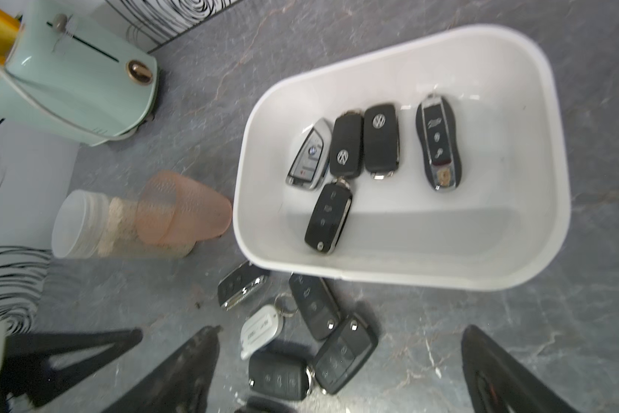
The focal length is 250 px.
Suppose the pink cup @ (185, 211) moved straight down the image without any sideways drift. Would it end up in the left half of the frame?
Answer: Yes
Would tapping the storage box @ (551, 198) from the left move it closer to the middle of the image?
Answer: No
